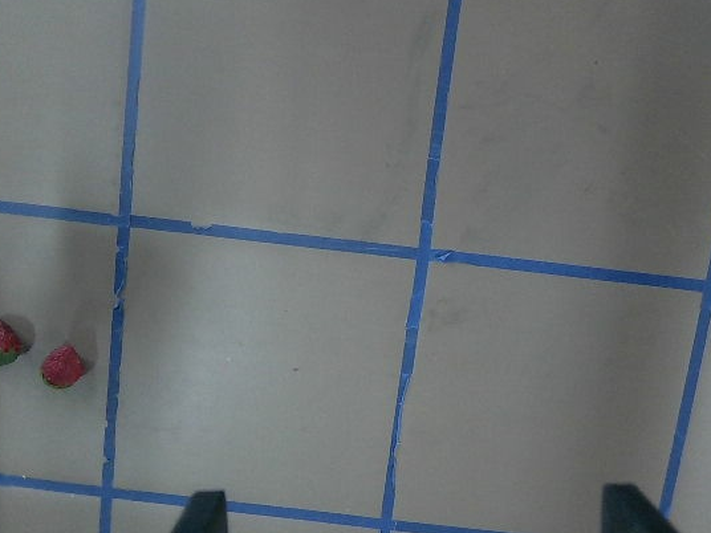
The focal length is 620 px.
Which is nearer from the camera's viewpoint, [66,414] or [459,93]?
[459,93]

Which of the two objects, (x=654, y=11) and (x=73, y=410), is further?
(x=73, y=410)

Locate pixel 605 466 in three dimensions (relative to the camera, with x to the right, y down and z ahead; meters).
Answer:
(0.214, 0.171, 0.521)

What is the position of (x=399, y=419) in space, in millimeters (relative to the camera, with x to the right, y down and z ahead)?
(38, 130, 519)

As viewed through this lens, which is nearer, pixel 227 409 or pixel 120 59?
pixel 120 59

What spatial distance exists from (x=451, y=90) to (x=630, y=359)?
0.873 ft

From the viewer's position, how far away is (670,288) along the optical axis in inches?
19.70

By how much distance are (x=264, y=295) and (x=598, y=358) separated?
28.3 cm

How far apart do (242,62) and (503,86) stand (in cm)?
20.5

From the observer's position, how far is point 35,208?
19.76 inches

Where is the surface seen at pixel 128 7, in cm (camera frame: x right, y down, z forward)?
(-17.5, -20.0, 48.2)

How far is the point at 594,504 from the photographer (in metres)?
0.525

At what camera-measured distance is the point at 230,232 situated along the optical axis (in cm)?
50.2

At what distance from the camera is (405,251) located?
0.501 m

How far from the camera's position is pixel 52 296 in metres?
0.511

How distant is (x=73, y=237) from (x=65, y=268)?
1.04 inches

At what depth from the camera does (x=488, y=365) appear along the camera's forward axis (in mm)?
512

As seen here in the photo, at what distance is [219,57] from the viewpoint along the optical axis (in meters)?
0.485

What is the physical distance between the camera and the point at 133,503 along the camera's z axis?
53.2 centimetres

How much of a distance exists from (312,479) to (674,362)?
12.63 inches

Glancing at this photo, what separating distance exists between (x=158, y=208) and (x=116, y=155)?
0.173 ft
